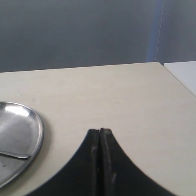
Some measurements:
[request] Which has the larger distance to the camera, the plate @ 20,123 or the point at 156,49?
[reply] The point at 156,49.
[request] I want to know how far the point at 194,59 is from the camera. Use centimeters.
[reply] About 96.3 centimeters.
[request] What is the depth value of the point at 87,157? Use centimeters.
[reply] About 8.5 centimeters.
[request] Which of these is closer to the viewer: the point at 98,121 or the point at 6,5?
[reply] The point at 98,121.
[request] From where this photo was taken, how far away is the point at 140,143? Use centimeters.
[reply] About 41.5 centimeters.
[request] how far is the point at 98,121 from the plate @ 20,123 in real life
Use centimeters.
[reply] About 17.5 centimeters.
